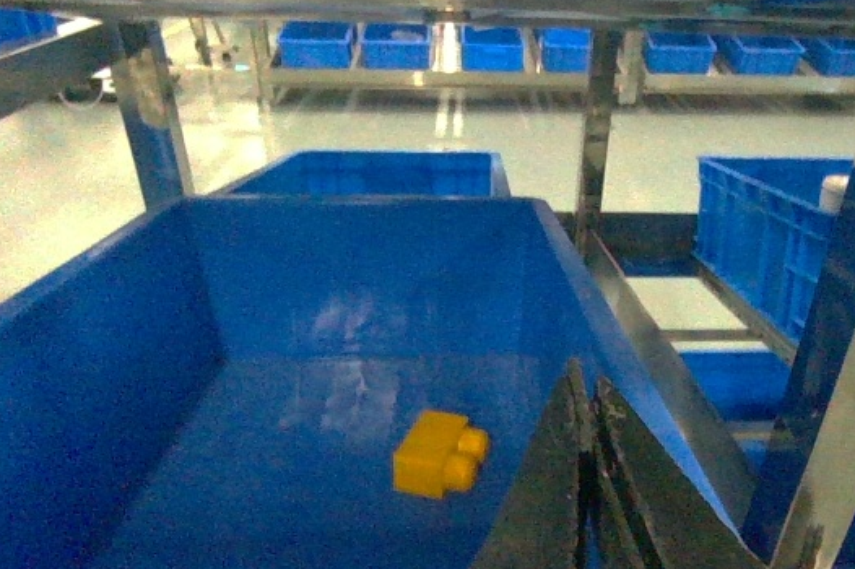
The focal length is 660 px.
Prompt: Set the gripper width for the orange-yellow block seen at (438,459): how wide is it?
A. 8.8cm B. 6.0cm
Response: B. 6.0cm

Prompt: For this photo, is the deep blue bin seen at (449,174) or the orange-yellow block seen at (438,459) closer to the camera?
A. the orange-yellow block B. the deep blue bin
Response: A. the orange-yellow block

